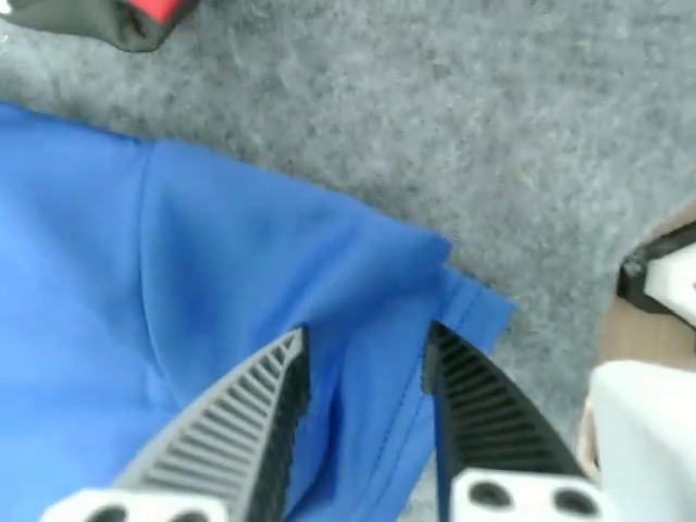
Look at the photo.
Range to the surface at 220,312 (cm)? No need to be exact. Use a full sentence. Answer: The surface at 220,312 lies at roughly 15 cm from the camera.
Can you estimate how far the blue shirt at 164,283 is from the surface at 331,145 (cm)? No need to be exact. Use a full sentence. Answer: The surface at 331,145 and the blue shirt at 164,283 are 7 cm apart.
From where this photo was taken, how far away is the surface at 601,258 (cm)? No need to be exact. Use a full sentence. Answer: The range from the camera to the surface at 601,258 is 15 cm.
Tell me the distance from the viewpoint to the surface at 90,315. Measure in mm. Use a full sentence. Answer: The camera is separated from the surface at 90,315 by 153 mm.
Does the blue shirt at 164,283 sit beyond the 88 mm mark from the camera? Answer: yes
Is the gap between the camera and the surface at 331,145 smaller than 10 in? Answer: yes
